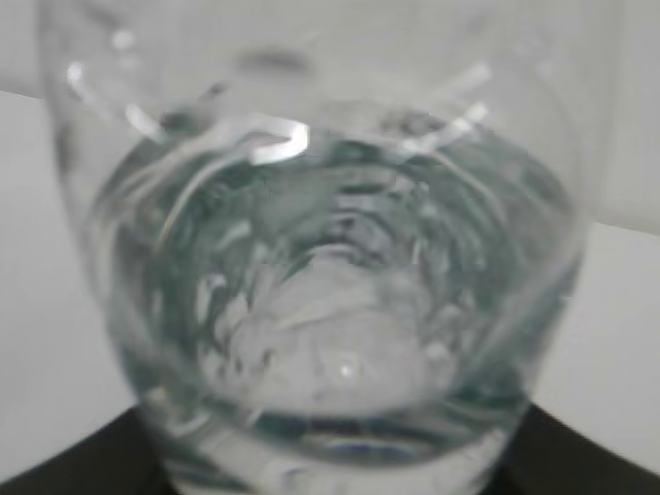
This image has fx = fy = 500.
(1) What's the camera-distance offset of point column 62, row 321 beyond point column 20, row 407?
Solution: around 5.6 cm
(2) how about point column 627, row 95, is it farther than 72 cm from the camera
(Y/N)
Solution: N
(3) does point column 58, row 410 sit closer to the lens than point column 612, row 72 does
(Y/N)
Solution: Y
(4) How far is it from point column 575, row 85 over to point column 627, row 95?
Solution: around 3.6 cm
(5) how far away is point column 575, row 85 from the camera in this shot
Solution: around 36.7 cm
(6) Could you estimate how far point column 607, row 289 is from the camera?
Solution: around 34.8 cm
